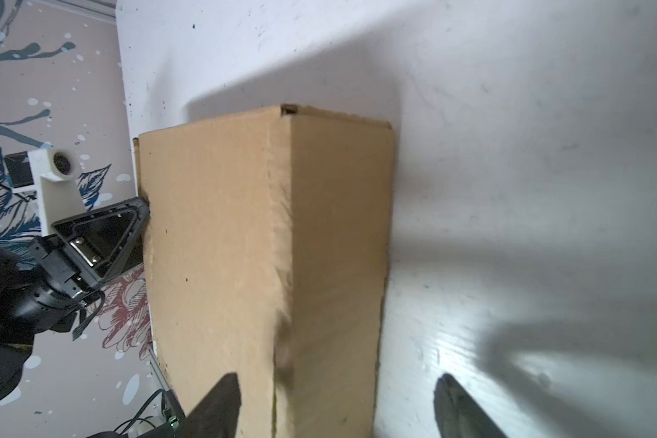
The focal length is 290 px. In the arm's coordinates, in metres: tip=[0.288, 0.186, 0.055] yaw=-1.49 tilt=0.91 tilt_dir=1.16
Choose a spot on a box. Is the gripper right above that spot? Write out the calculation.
Box: at (264, 186)
Going straight down, the gripper lands at: (411, 343)
Offset right in the picture ≈ -0.025 m
Offset up in the picture ≈ 0.062 m
Picture right, in the arm's axes = (cos(yaw), sin(yaw)) = (cos(-1.49), sin(-1.49)) = (0.081, -0.997)
Picture up, in the arm's axes = (-sin(yaw), cos(yaw)) = (0.997, 0.081)
Move = offset right × picture right + offset up × picture up = -0.025 × (0.081, -0.997) + 0.062 × (0.997, 0.081) = (0.060, 0.030) m
New position = tip + move = (0.288, 0.186) + (0.060, 0.030) = (0.348, 0.216) m
Length of the move = √(0.060² + 0.030²) = 0.067 m
Lined up (within 0.02 m)? 0.067 ≥ 0.02, so no
